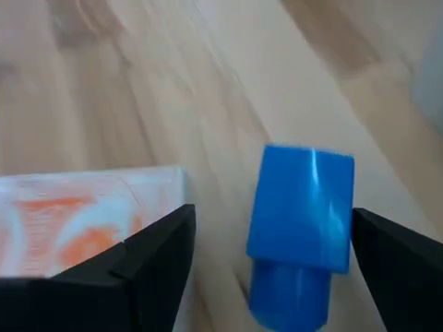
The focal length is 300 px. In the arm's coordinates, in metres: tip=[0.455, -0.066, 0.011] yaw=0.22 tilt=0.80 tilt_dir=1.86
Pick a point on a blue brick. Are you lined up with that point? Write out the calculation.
Blue brick: pixel (303, 221)
Spot straight below the gripper: (274, 218)
Offset right in the image ≈ 0.008 m
Offset up in the image ≈ -0.006 m
Image right, in the arm's axes = (cos(yaw), sin(yaw)) = (cos(0.22), sin(0.22)) = (0.976, 0.218)
Image up, in the arm's axes = (-sin(yaw), cos(yaw)) = (-0.218, 0.976)
Move = offset right × image right + offset up × image up = 0.008 × (0.976, 0.218) + (-0.006) × (-0.218, 0.976) = (0.009, -0.004) m
Goal = tip + move = (0.455, -0.066) + (0.009, -0.004) = (0.464, -0.070) m
Length of the move = √(0.009² + (-0.004)²) = 0.010 m
Lined up (within 0.02 m)? 0.010 < 0.02, so yes
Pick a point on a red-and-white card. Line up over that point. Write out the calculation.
Red-and-white card: pixel (53, 221)
Spot straight below the gripper: (274, 218)
Offset right in the image ≈ -0.085 m
Offset up in the image ≈ 0.000 m
Image right, in the arm's axes = (cos(yaw), sin(yaw)) = (cos(0.22), sin(0.22)) = (0.976, 0.218)
Image up, in the arm's axes = (-sin(yaw), cos(yaw)) = (-0.218, 0.976)
Move = offset right × image right + offset up × image up = -0.085 × (0.976, 0.218) + 0.000 × (-0.218, 0.976) = (-0.083, -0.019) m
Goal = tip + move = (0.455, -0.066) + (-0.083, -0.019) = (0.372, -0.085) m
Length of the move = √((-0.083)² + (-0.019)²) = 0.085 m
Lined up before the move (within 0.02 m)? 0.085 ≥ 0.02, so no
